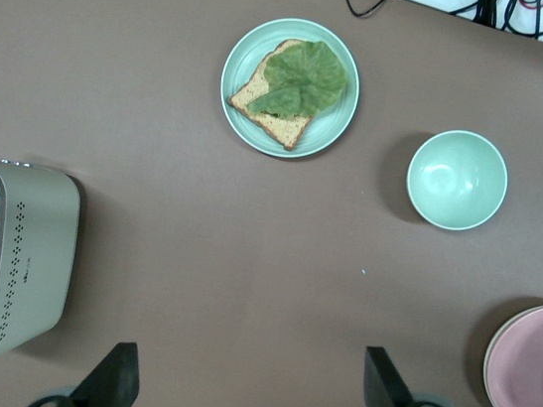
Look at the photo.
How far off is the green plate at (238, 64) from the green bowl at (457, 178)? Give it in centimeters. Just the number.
35.9

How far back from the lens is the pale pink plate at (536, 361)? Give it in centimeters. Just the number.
54.7

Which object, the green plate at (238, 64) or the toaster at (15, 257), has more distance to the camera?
green plate

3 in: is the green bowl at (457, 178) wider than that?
yep

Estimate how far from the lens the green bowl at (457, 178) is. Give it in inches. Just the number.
21.8

